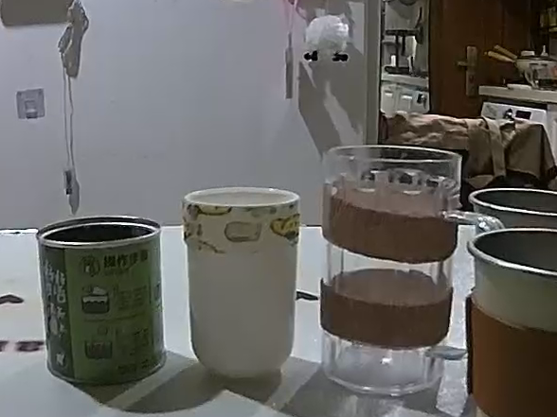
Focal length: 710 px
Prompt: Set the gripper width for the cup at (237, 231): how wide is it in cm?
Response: That'd be about 5.8 centimetres.

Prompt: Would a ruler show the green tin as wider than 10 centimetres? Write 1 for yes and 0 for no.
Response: 0

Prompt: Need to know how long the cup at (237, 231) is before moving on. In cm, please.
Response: I make the cup at (237, 231) about 10.7 centimetres.

